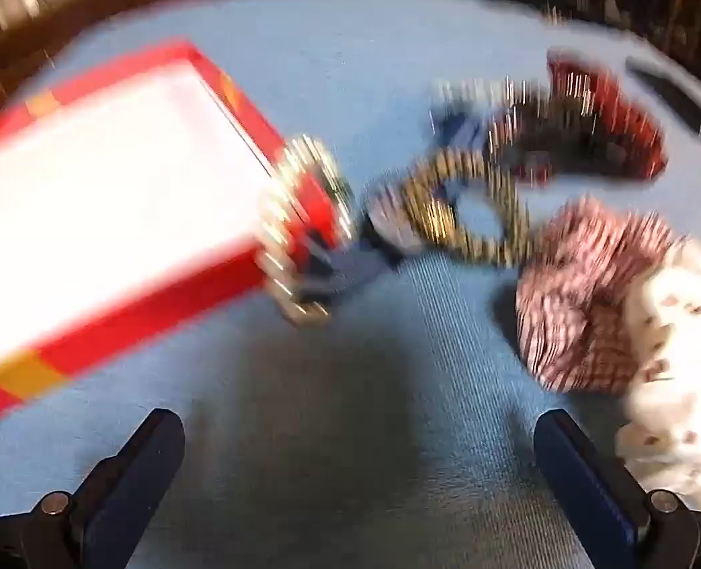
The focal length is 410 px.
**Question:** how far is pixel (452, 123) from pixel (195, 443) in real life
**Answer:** 0.195 m

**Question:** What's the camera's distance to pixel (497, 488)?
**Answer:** Maybe 0.110 m.

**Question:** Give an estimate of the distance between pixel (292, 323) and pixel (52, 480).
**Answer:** approx 0.112 m

